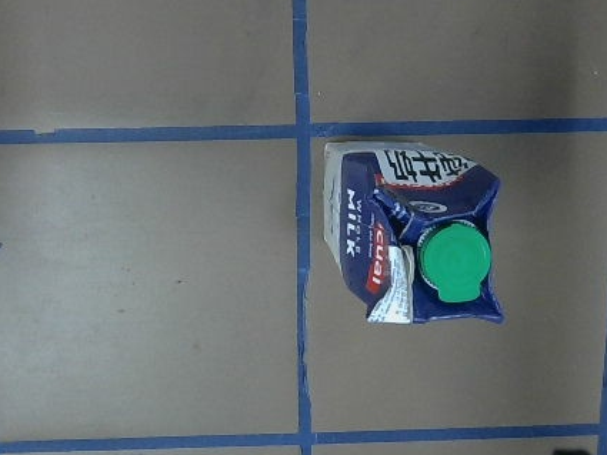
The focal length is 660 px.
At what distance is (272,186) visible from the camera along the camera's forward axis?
48.1 centimetres

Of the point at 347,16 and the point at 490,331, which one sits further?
the point at 490,331

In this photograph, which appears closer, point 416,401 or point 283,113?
point 283,113

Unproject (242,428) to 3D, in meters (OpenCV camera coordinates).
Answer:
(-0.048, 0.157, 0.517)

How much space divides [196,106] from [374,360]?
0.23 metres

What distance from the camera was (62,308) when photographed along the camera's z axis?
0.49m

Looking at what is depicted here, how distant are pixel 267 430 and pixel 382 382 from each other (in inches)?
3.80

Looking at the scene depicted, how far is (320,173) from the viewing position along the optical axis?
0.48m

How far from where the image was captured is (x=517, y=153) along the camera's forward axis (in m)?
0.48

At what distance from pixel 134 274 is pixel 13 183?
107 mm

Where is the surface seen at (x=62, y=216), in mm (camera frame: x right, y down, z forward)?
(-175, -8, 479)

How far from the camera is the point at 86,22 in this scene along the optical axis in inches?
17.86

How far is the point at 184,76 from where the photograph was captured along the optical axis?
0.46 meters

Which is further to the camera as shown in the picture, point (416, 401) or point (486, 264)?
point (416, 401)

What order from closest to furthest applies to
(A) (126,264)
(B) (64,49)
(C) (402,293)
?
(C) (402,293) → (B) (64,49) → (A) (126,264)

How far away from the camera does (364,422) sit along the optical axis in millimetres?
521

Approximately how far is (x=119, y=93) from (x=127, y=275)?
0.434ft

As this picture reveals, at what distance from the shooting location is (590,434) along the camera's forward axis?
0.53 metres

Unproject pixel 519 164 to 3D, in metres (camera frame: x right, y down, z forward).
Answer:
(0.157, -0.046, 0.486)

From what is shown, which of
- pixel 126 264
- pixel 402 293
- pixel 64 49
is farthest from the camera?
pixel 126 264

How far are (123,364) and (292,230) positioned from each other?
0.16 meters

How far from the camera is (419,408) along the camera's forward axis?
1.707ft

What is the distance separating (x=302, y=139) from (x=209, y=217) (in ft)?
0.29
